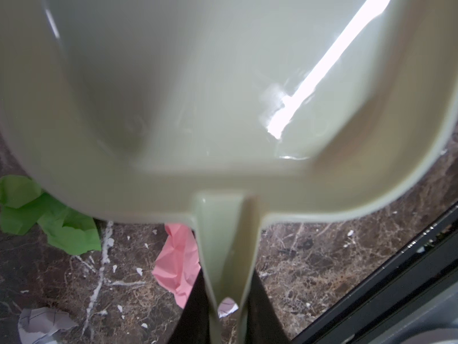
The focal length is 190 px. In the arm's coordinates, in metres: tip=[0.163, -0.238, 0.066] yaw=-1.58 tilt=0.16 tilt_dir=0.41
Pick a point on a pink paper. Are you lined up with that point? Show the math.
Pink paper: pixel (177, 269)
Spot straight below the gripper: (230, 210)
Error right in the picture ≈ -0.039 m
Error up in the picture ≈ -0.036 m
Picture right, in the arm's axes = (cos(yaw), sin(yaw)) = (cos(-1.58), sin(-1.58)) = (-0.009, -1.000)
Picture up, in the arm's axes = (-sin(yaw), cos(yaw)) = (1.000, -0.009)
Move = error right × picture right + error up × picture up = -0.039 × (-0.009, -1.000) + (-0.036) × (1.000, -0.009) = (-0.036, 0.039) m
Target = tip + move = (0.163, -0.238) + (-0.036, 0.039) = (0.127, -0.199) m
Distance to move = √((-0.036)² + 0.039²) = 0.053 m
Lined up (within 0.02 m)? 0.053 ≥ 0.02, so no
